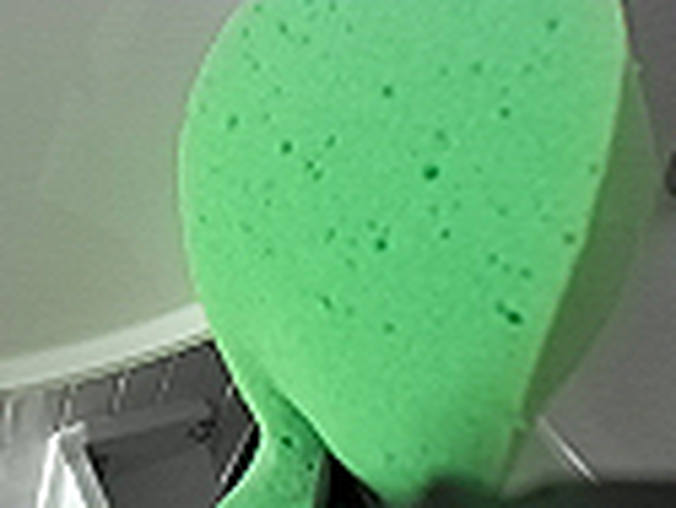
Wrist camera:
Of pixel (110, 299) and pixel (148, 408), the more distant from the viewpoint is pixel (148, 408).
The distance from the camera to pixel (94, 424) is 71.1 centimetres.
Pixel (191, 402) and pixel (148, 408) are 9.2 centimetres apart.
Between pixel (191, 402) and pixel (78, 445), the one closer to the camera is pixel (78, 445).
